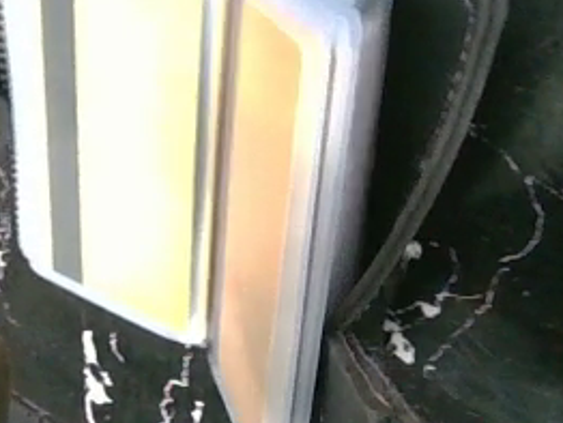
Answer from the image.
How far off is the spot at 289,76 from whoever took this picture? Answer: approx. 146mm
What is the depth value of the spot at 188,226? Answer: approx. 191mm
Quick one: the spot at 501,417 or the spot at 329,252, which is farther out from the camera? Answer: the spot at 501,417
